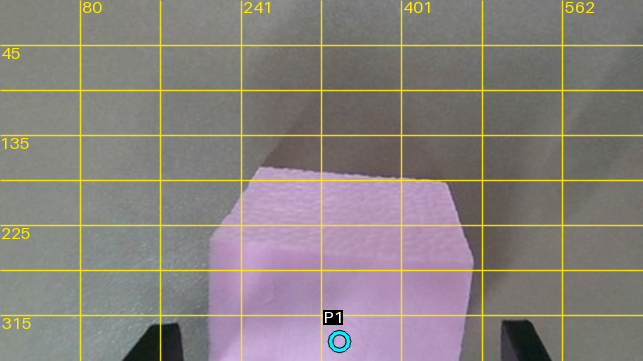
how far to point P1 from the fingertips 1.0 inches
